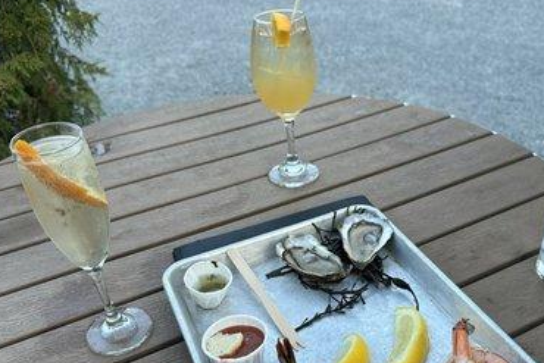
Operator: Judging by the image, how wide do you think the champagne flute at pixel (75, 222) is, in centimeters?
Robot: About 5.3 cm.
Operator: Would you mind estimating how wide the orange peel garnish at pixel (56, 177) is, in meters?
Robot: 0.012 m, roughly.
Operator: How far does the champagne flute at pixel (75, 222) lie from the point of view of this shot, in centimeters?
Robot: About 73.2 cm from the camera.
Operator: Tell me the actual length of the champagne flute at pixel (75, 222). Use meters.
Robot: It's 0.195 m long.
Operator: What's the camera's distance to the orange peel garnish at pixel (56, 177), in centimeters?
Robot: I'd say 70.3 cm.
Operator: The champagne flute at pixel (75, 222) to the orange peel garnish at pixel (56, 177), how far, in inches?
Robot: It comes to 1.8 in.
